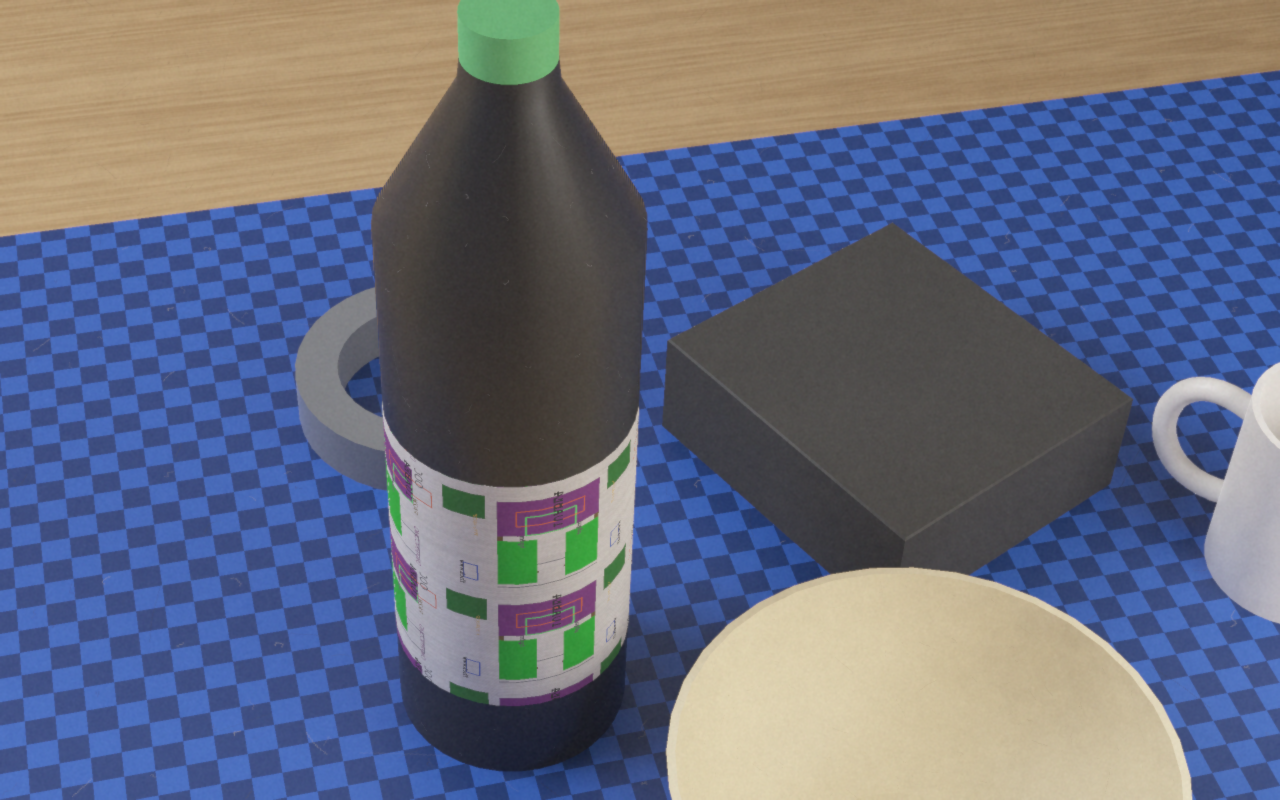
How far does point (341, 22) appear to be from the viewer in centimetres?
228.1

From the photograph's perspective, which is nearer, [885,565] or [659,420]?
[885,565]

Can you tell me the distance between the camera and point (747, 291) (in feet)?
3.346

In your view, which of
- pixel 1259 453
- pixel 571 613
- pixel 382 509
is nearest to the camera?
pixel 571 613

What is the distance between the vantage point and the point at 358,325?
95.7 cm

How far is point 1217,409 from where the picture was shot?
973 mm

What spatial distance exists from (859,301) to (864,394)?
59mm

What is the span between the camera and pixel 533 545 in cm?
72.8

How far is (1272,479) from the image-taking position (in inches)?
33.13

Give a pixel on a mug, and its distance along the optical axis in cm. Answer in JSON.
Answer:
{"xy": [1244, 489], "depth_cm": 86.0}

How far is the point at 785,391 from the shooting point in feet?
2.934

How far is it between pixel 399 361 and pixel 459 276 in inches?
2.01

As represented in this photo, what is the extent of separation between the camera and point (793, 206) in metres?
1.067

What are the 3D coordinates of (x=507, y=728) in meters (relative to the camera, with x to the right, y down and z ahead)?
(-0.049, 0.121, 0.796)

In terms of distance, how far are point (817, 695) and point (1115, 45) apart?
64.24 inches

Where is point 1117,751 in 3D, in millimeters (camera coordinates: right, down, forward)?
(172, 127, 776)

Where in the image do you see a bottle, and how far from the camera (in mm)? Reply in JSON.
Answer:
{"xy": [510, 402], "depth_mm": 680}

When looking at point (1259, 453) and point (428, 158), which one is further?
point (1259, 453)

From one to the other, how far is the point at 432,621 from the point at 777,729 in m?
0.137
